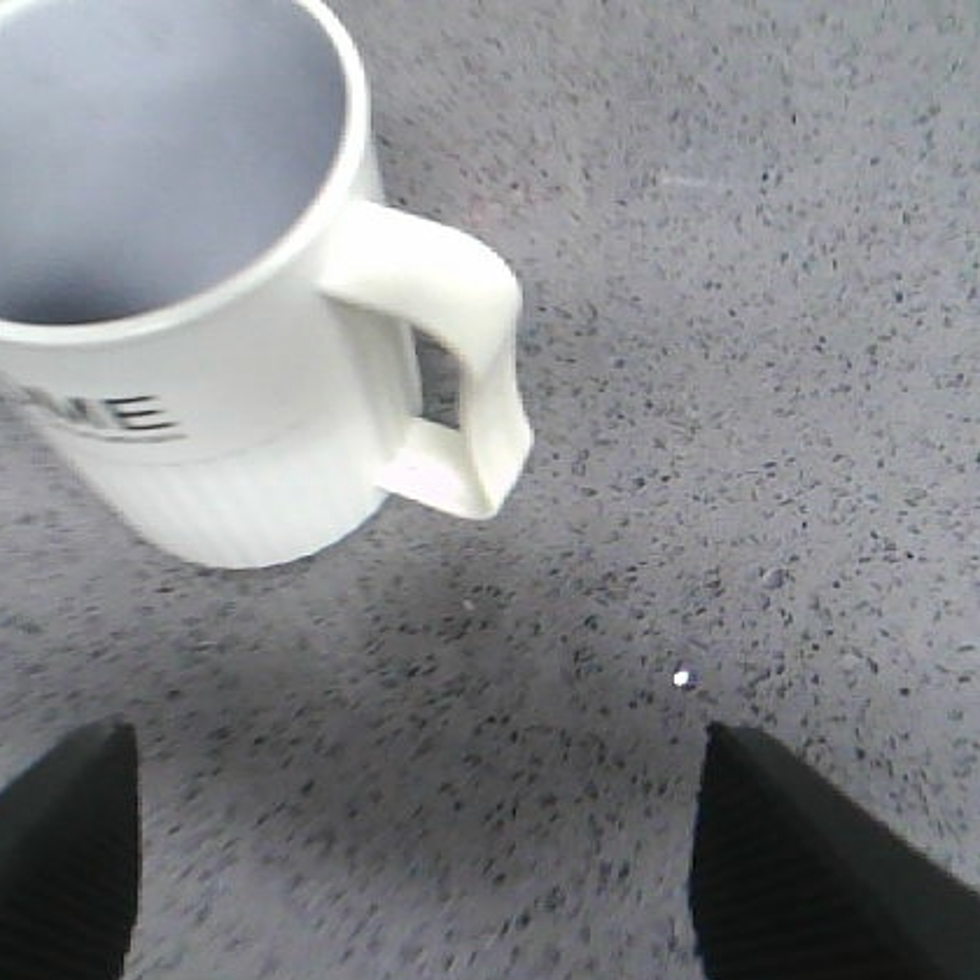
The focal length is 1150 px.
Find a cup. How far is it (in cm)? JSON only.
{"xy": [124, 192], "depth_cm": 24.0}
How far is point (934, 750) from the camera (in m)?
0.22
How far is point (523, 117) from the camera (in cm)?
30.2
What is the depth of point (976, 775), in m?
0.22
